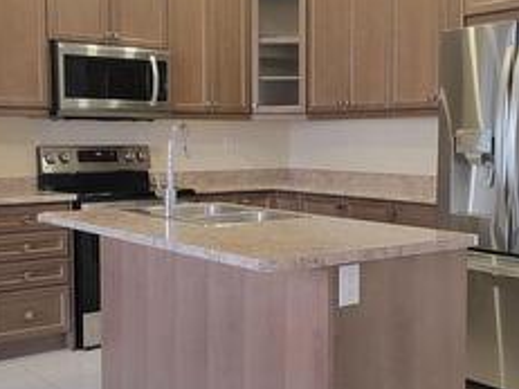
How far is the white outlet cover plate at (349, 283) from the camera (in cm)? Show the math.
Edges: (348, 264), (348, 307)
Real size: about 12.4 cm
Size in pixels = 307 - 264 = 43 px
Focal length: about 730 px
Distance from the camera = focal length * real size / size in pixels = 730 * 12.4 / 43 = 210.5 cm
